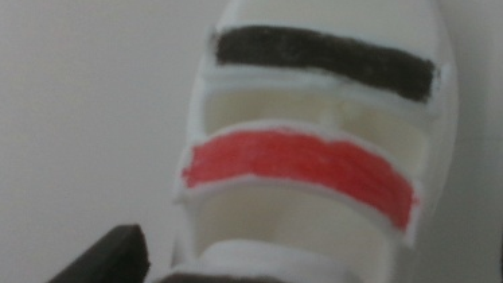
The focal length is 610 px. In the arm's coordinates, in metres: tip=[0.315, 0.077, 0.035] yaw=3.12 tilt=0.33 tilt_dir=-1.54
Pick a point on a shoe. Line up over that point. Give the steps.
Shoe: pixel (319, 147)
Spot straight below the gripper: (332, 267)
Gap right in the image ≈ -0.002 m
Gap up in the image ≈ 0.025 m
Image right, in the arm's axes = (cos(yaw), sin(yaw)) = (cos(3.12), sin(3.12)) = (-1.000, 0.022)
Image up, in the arm's axes = (-sin(yaw), cos(yaw)) = (-0.022, -1.000)
Move = gap right * image right + gap up * image up = -0.002 * (-1.000, 0.022) + 0.025 * (-0.022, -1.000) = (0.001, -0.025) m
Goal = tip + move = (0.315, 0.077) + (0.001, -0.025) = (0.316, 0.052) m
Length of the move = sqrt(0.001^2 + (-0.025)^2) = 0.025 m
Already lined up (within 0.02 m)? 0.025 >= 0.02, so no
